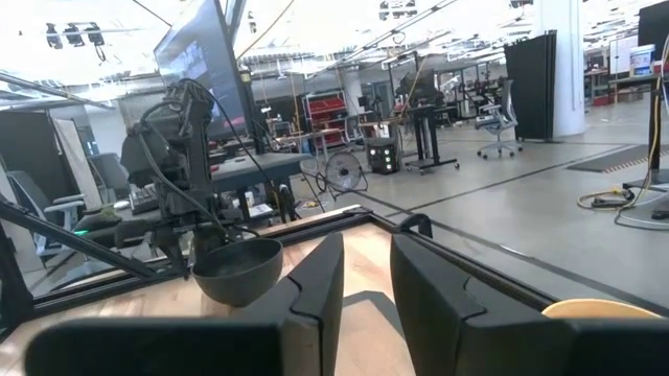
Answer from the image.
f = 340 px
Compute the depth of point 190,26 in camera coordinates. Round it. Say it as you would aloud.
Forty-four inches

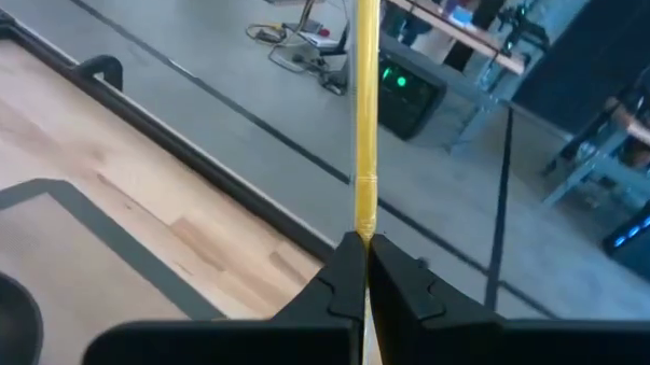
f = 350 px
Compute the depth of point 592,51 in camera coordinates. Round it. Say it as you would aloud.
One hundred twenty-eight inches

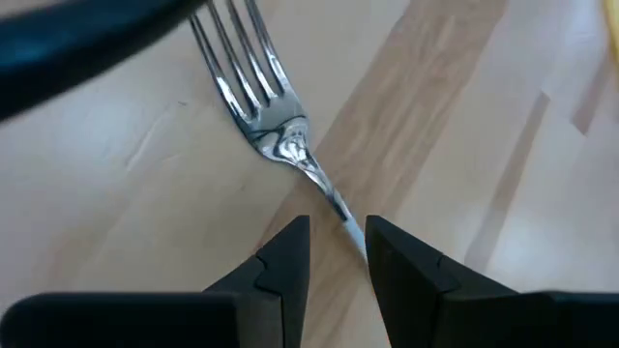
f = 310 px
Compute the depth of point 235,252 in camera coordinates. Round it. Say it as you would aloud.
Five inches

